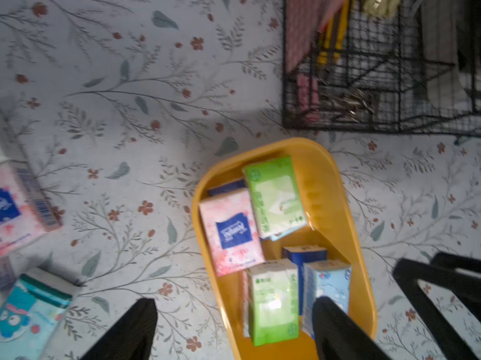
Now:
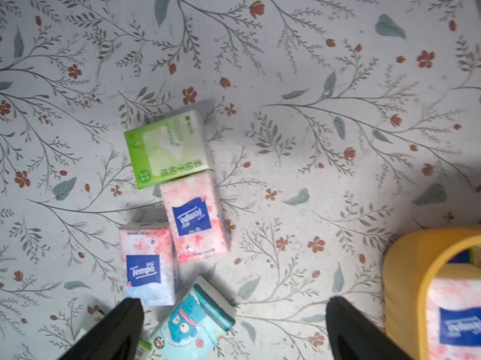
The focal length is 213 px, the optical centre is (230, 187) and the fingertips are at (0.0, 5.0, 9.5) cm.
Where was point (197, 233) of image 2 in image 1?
[7, 223]
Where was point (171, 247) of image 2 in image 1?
out of view
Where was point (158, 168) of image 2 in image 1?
out of view
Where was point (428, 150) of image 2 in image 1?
[216, 113]
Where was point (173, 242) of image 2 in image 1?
out of view
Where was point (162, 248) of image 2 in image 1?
out of view
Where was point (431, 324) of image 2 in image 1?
[214, 237]
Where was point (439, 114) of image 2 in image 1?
[217, 84]
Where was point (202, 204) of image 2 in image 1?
[5, 194]
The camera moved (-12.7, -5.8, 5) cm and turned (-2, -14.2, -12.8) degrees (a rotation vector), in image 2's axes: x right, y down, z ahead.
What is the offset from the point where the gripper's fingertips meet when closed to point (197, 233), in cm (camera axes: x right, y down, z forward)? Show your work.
Same point in image 1: (7, 223)
Lens distortion: small
Corrected for the turn = (7, 223) rotated by (2, 14.2, 12.8) degrees = (95, 174)
Disparity in x = 95 - 197 = -102 px
Pixels from centre = 95 - 230 = -135 px
Depth = (focal length * move right - pixels from centre * move ahead) / disparity = (213 * (-12.7) - (-135) * 5) / (-102) = (-2705.1 - (-675)) / (-102) = -2030.1 / (-102) = 19.9 cm
Right of the camera ≈ -3.0 cm
Down from the camera ≈ 4.0 cm
From the fingertips = (right, down, depth) - fingertips = (-3.0, 4.0, 19.9) - (0.0, 5.0, 9.5) = (-3.0, -1.0, 10.4) cm
Between the fingers? no
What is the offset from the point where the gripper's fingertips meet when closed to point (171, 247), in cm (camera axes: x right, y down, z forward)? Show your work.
Same point in image 1: out of view, so can't triangulate
Estimated depth ≈ 20.8 cm
Right of the camera ≈ -5.7 cm
Down from the camera ≈ 5.4 cm
From the fingertips = (right, down, depth) - fingertips = (-5.7, 5.4, 20.8) - (0.0, 5.0, 9.5) = (-5.7, 0.4, 11.3) cm
Between the fingers? no
